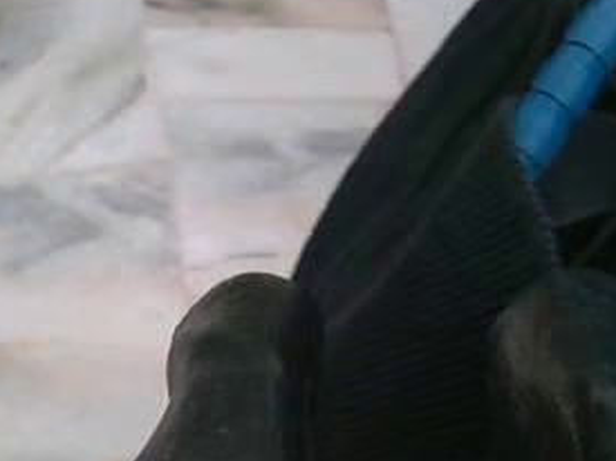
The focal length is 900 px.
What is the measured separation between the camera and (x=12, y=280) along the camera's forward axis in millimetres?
856

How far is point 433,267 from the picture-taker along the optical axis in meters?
0.105

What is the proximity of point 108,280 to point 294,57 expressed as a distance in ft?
1.061

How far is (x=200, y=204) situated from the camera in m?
0.899

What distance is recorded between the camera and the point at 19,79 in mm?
981

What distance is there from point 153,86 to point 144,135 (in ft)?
0.214

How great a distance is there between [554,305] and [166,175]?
33.52 inches

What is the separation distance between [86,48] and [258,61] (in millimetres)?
190

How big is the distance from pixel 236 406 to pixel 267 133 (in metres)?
0.880

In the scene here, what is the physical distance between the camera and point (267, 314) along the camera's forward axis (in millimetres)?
86

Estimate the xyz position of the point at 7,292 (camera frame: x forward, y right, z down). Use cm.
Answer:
(85.0, -28.2, 5.9)

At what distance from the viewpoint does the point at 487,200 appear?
0.333 ft

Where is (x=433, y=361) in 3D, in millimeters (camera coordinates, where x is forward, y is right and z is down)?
(104, 15, 15)

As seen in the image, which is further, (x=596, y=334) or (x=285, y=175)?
(x=285, y=175)

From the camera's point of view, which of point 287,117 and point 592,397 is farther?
point 287,117

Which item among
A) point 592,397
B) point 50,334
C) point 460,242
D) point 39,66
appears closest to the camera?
point 592,397

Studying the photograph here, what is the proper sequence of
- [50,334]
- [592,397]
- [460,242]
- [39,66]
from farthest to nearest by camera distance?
1. [39,66]
2. [50,334]
3. [460,242]
4. [592,397]

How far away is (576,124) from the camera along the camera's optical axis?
0.421ft

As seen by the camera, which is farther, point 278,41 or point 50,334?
point 278,41

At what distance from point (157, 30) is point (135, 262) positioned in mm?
292

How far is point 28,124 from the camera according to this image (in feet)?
3.122

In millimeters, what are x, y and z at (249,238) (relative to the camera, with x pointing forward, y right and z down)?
(880, -56, 9)

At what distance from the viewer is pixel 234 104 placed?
37.78 inches
